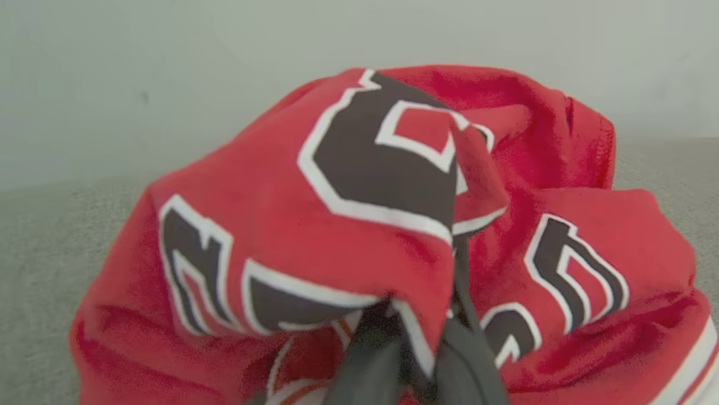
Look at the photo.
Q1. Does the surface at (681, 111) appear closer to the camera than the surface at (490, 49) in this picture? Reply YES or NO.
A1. NO

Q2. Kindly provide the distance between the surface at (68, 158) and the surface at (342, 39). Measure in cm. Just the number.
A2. 26.6

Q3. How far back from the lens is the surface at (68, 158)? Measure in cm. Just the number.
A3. 43.8

